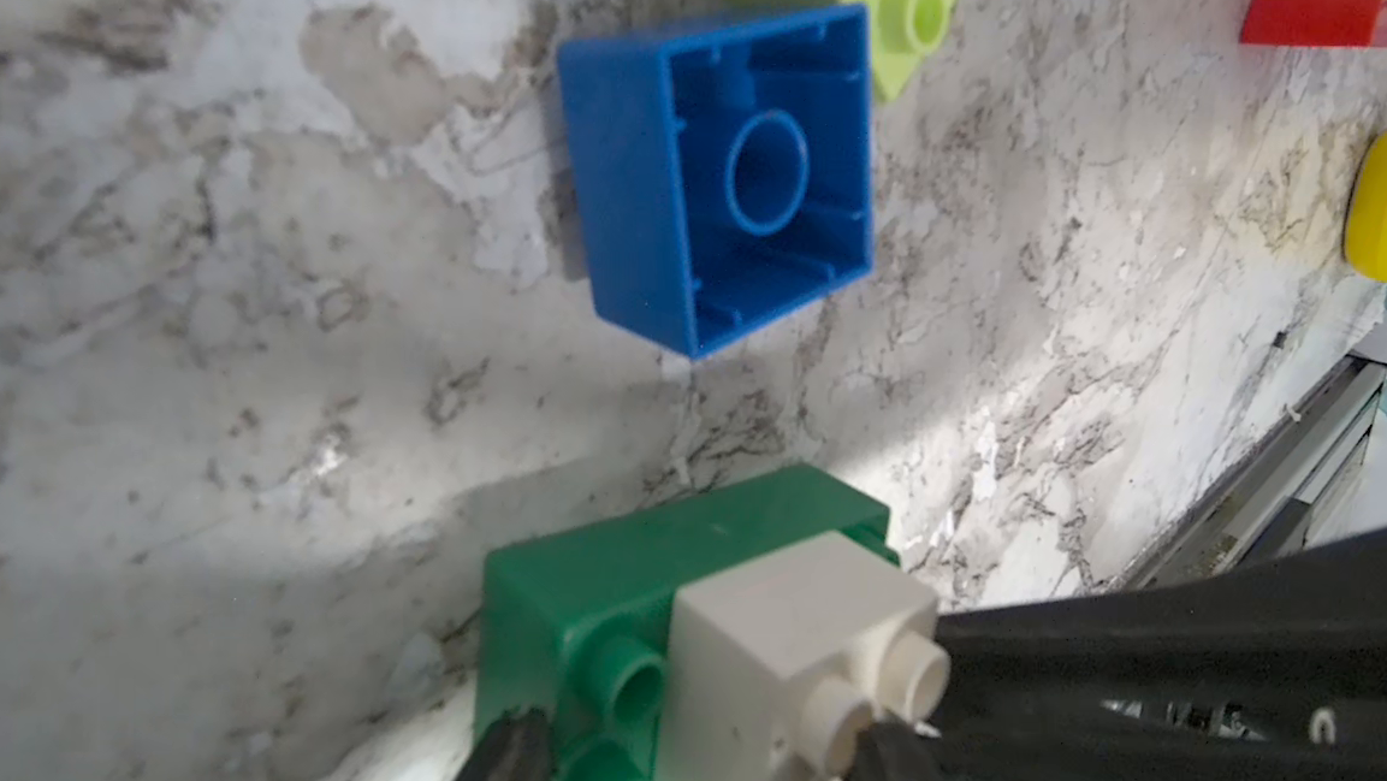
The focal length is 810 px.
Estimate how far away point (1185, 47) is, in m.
0.23
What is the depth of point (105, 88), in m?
0.07
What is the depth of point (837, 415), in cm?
15.5
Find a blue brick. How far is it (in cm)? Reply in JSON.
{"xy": [711, 112], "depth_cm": 8.9}
